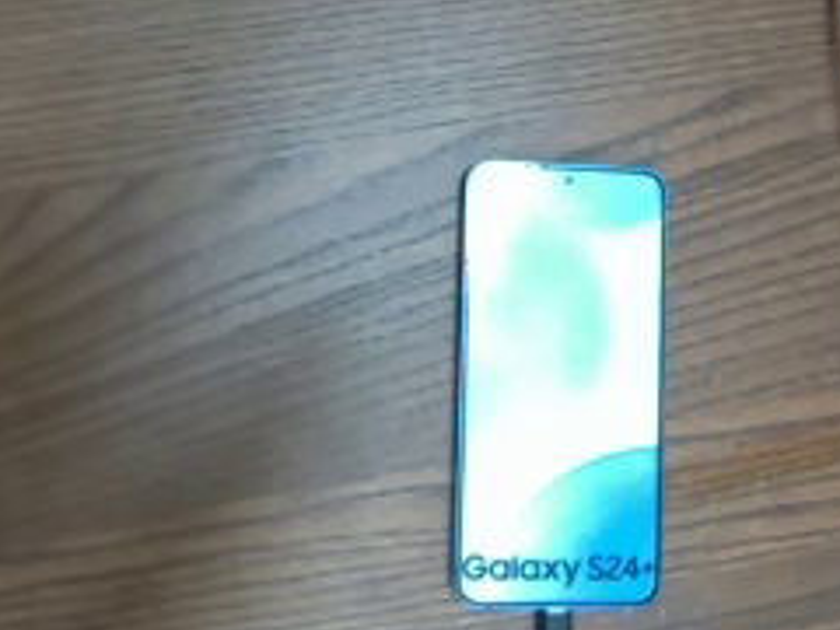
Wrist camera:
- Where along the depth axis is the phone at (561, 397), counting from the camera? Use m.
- 0.411 m.
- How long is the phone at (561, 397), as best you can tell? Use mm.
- 157 mm.
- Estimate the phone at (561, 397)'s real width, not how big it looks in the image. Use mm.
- 74 mm.
